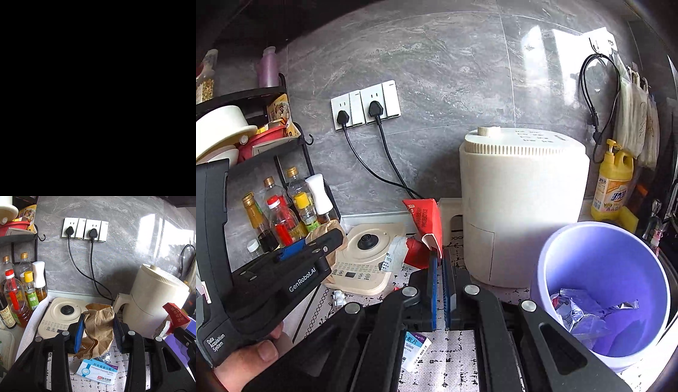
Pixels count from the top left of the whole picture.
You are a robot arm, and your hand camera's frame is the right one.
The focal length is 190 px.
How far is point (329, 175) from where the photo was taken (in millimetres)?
463

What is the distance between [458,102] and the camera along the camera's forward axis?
361 millimetres

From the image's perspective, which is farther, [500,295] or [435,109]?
[435,109]

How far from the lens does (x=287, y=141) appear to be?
32.6 centimetres

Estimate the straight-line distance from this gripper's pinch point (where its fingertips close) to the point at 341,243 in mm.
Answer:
107

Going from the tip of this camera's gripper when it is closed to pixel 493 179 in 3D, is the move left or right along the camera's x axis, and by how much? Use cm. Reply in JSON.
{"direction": "right", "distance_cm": 6.7}

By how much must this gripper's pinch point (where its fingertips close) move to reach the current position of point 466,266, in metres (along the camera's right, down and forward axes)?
(0.058, 0.080, 0.218)

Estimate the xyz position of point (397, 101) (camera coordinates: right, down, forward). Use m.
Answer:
(-0.088, -0.233, 0.357)

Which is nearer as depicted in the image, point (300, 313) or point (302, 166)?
point (300, 313)

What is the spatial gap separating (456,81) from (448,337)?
19.32 inches

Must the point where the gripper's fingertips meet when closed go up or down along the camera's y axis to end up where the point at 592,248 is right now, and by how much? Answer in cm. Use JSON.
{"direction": "down", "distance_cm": 2.3}

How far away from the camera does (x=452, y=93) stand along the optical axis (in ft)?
1.150

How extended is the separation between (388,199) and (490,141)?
34.1cm

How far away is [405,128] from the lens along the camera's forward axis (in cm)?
39.6

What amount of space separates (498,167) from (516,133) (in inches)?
4.85

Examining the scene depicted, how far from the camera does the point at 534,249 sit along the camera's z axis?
0.243 m

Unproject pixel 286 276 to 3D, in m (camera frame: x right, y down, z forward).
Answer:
(-0.082, 0.038, 0.071)

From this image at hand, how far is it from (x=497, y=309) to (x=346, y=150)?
1.590ft

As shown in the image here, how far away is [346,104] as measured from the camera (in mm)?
358

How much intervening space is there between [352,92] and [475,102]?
288mm

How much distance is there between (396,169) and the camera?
436 millimetres

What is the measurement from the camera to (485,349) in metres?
0.044

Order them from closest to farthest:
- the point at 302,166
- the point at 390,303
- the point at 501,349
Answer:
1. the point at 501,349
2. the point at 390,303
3. the point at 302,166

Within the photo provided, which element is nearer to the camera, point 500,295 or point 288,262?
point 288,262

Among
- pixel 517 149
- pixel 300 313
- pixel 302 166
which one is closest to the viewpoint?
pixel 517 149

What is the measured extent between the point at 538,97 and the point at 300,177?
25.71 inches

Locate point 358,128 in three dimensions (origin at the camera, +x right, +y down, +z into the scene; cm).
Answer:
(-19.4, -19.2, 39.7)
